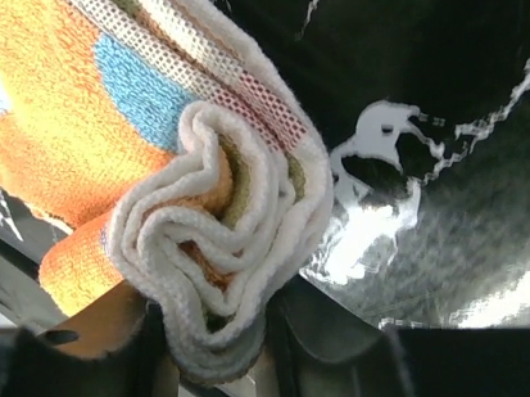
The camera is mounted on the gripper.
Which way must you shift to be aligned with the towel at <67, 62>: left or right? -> Confirmed: left.
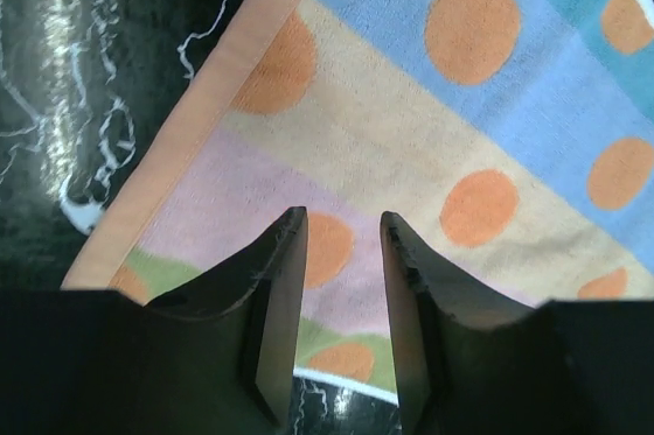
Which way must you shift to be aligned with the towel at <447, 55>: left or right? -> Confirmed: right.
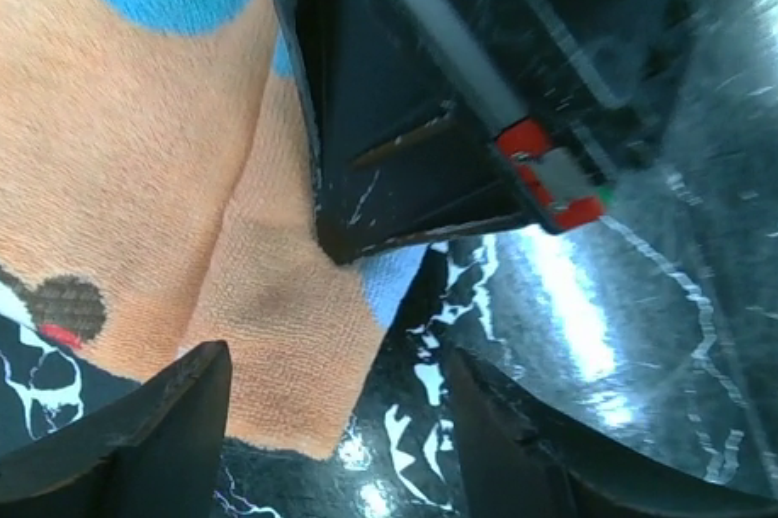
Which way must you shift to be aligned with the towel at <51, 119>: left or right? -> Confirmed: left.
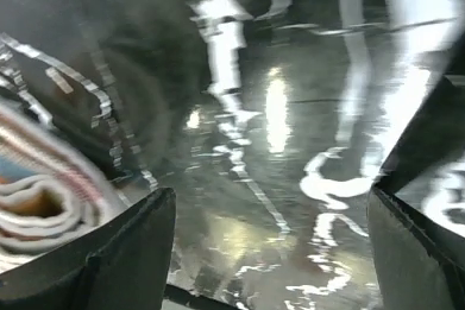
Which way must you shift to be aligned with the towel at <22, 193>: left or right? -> Confirmed: left.
